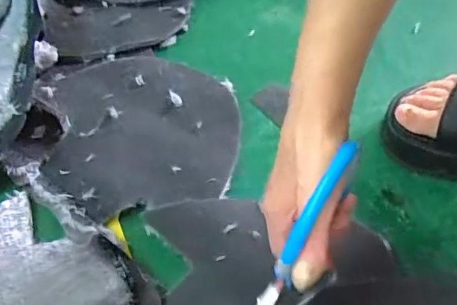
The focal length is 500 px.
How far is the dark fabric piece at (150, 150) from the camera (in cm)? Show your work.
Edges: (38, 102), (237, 102)
True size ≈ 19.5 cm
Apparent size = 237 - 38 = 199 px
Distance from the camera = focal length · true size / apparent size = 500 · 19.5 / 199 = 49.0 cm
